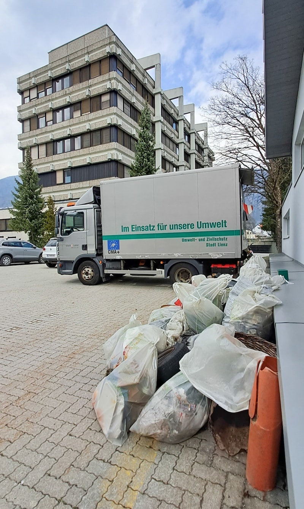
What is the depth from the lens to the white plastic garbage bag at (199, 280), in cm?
447.7
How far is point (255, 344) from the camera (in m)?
2.404
